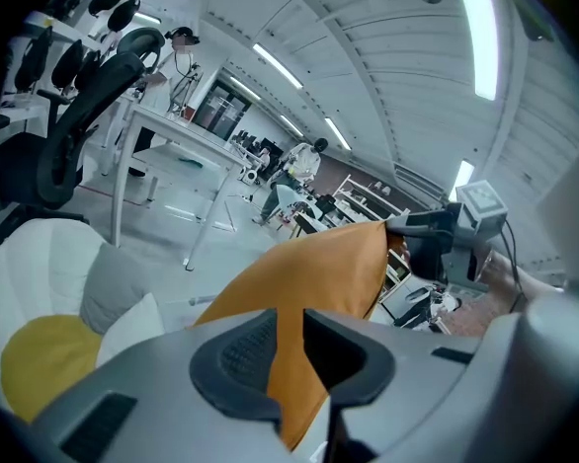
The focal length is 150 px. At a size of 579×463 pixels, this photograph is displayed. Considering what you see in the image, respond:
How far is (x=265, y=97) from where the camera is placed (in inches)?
161.53

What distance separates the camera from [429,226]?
0.167m

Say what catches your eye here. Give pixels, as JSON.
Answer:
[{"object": "orange cloth", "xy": [311, 270]}]

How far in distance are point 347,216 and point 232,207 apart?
308.1cm

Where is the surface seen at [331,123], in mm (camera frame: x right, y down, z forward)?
(1057, -2734, 3263)

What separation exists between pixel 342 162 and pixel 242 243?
4989mm

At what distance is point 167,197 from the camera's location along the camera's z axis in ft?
4.314

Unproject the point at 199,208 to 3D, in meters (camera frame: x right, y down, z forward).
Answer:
(-1.043, -0.268, 1.572)

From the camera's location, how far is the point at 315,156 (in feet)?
7.337

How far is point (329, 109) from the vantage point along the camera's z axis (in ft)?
10.574

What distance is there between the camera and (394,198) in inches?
143.47

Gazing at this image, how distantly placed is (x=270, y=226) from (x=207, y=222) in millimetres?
1716

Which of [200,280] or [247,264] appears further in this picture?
[247,264]

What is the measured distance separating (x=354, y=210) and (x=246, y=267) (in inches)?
142.50

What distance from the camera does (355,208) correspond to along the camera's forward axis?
13.371 feet

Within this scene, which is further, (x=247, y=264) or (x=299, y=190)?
(x=299, y=190)

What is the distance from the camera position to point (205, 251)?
114.0 centimetres

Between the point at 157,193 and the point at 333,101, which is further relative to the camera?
the point at 333,101
